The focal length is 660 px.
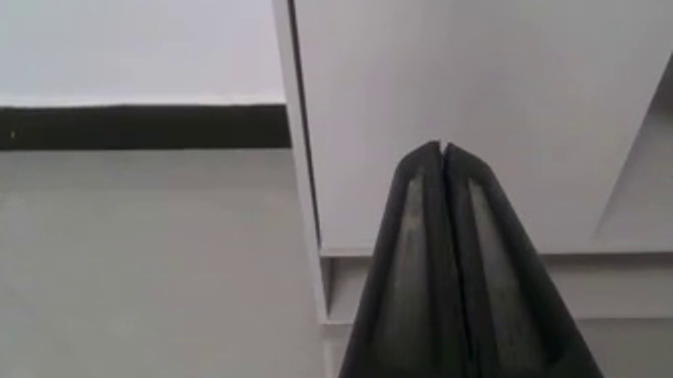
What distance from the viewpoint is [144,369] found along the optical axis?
0.56 meters

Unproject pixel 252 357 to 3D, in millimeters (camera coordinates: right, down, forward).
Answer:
(-70, 141, 557)

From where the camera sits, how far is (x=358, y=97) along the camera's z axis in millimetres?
362

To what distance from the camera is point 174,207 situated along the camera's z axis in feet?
2.11

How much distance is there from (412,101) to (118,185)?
394 mm

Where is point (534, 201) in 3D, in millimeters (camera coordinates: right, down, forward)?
(134, 8, 433)

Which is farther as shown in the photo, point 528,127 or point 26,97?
point 26,97

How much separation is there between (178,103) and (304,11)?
0.35 m

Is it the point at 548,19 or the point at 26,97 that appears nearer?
the point at 548,19

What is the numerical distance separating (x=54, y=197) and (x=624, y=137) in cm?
52.5

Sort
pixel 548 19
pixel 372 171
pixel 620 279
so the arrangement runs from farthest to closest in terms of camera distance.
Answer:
pixel 620 279 > pixel 372 171 > pixel 548 19

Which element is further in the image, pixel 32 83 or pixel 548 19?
pixel 32 83

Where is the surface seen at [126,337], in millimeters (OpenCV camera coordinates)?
(-179, 127, 573)

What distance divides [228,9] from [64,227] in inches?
10.24

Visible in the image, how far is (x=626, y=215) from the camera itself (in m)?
0.49

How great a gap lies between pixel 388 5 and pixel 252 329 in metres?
0.34

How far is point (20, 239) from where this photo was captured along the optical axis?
631mm

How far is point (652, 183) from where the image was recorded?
1.665 feet

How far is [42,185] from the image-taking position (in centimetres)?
66.4

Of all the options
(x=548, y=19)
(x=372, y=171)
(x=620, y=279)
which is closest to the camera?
(x=548, y=19)

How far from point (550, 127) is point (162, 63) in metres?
0.38

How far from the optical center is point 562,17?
319mm

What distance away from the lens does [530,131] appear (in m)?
0.38
